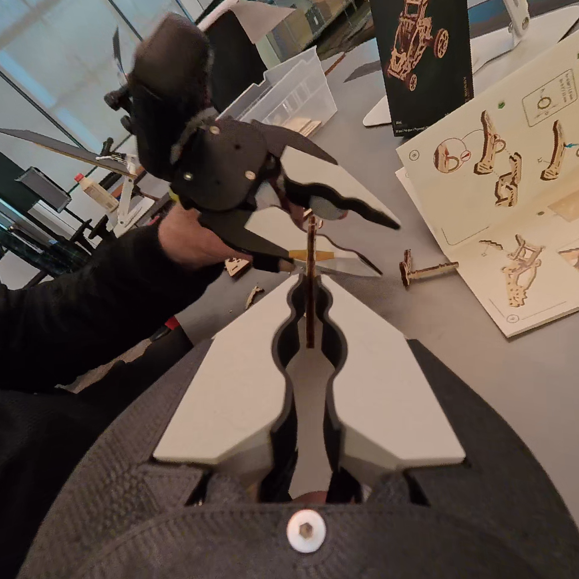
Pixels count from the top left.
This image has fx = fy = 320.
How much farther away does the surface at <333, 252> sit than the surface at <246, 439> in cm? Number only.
15.9
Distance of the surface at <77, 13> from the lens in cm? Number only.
410.5
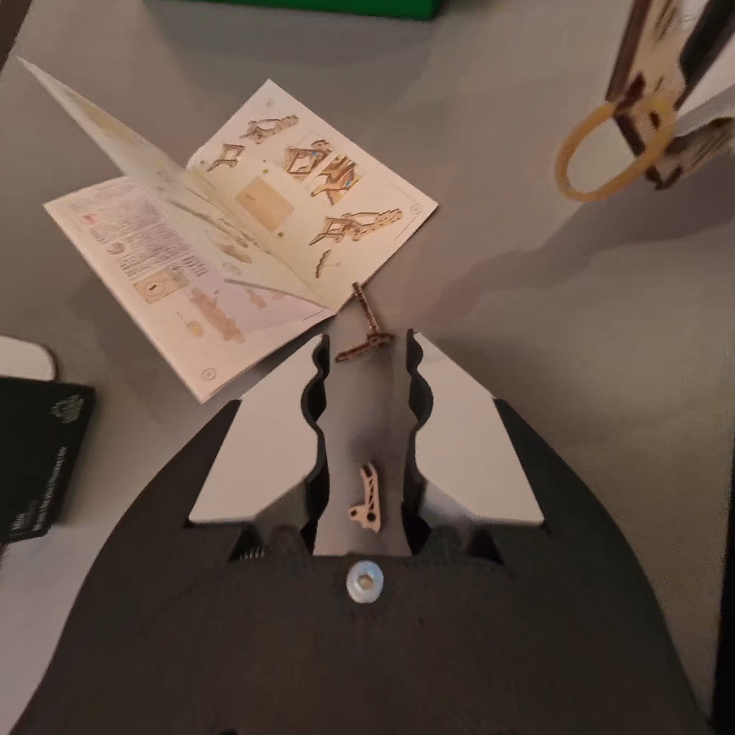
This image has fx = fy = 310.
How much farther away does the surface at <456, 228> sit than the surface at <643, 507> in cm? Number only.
3.7
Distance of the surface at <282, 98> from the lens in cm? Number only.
21.8
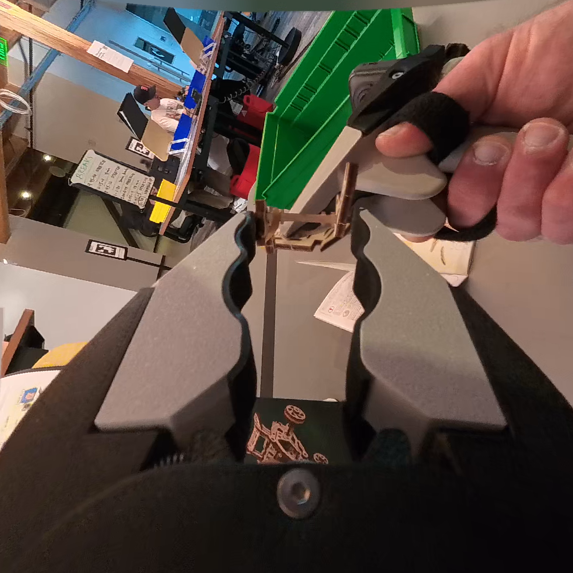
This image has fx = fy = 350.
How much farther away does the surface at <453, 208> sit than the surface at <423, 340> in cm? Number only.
9.7
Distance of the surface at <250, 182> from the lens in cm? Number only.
292.1
